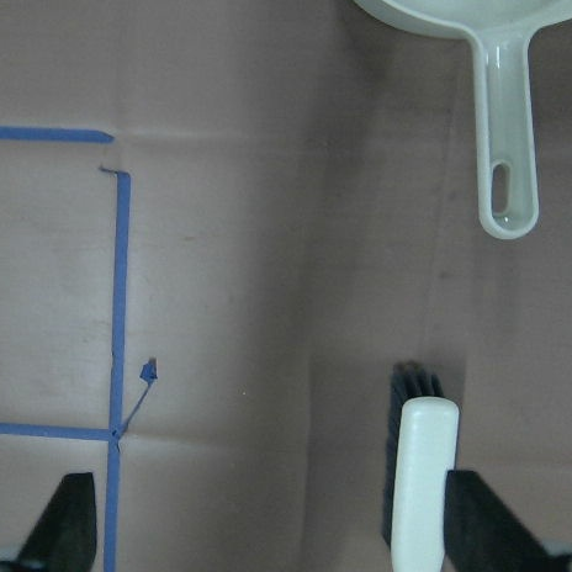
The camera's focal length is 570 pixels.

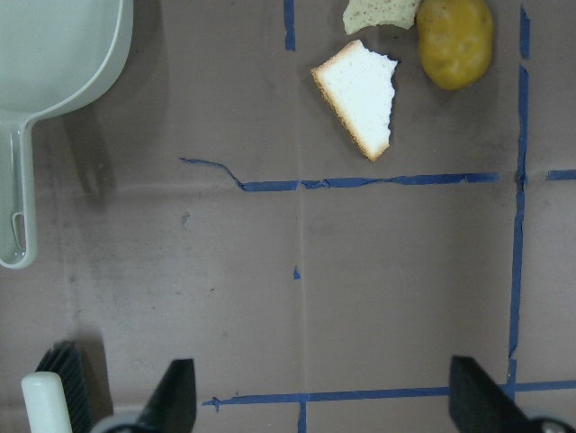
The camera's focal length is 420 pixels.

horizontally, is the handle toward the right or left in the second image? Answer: left
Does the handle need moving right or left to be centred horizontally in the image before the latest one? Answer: left
